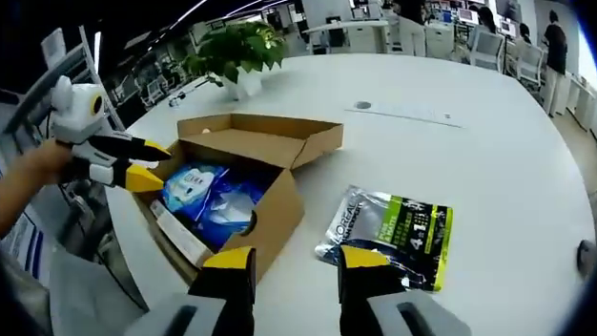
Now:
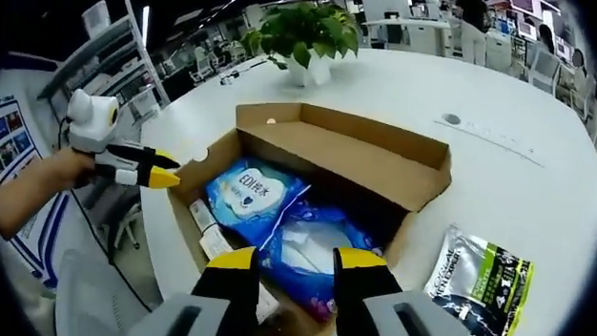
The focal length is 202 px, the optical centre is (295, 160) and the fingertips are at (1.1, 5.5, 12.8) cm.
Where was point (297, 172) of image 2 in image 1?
[221, 163]
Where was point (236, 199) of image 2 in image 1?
[182, 192]
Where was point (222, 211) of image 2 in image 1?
[173, 203]
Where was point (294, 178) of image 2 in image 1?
[218, 167]
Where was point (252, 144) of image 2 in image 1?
[192, 151]
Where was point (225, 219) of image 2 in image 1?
[174, 207]
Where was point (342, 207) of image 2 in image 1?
[251, 179]
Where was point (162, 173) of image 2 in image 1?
[138, 172]
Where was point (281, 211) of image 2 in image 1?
[209, 190]
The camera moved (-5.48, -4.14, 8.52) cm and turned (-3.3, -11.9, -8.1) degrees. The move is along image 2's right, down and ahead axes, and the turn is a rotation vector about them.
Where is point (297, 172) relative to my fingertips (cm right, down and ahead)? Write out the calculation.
Same point in image 1: (221, 163)
Lens distortion: too large to triangulate
Depth by eye ≈ 24.2 cm
Right of the camera = (x − centre x) × depth / focal length = (297 − 295) × 24.2 / 202 = 0.2 cm
Down from the camera = (y − centre y) × depth / focal length = (172 − 160) × 24.2 / 202 = 1.4 cm
From the fingertips = (right, down, depth) − fingertips = (0.2, 1.4, 24.2) − (1.1, 5.5, 12.8) = (-0.9, -4.1, 11.4) cm
Would closing now pinch that exact spot? no
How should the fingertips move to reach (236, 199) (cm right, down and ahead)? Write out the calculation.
Same point in image 1: (182, 192)
Lens distortion: significant, but it mostly cancels in the depth
Corrected for the turn = (182, 192) rotated by (3.3, 11.9, 8.1) degrees = (230, 166)
Parallax in y = 166 − 199 = -33 px
Pixels from centre = 166 − 160 = 6 px
Depth = (focal length × move down − pixels from centre × move ahead) / parallax = (202 × (-4.14) − 6 × 8.52) / (-33) = (-836.28 − 51.12) / (-33) = -887.4 / (-33) = 26.9 cm
Right of the camera ≈ -8.2 cm
Down from the camera ≈ 5.5 cm
From the fingertips = (right, down, depth) − fingertips = (-8.2, 5.5, 26.9) − (1.1, 5.5, 12.8) = (-9.3, 0.0, 14.1) cm
Would closing now pinch that exact spot? no
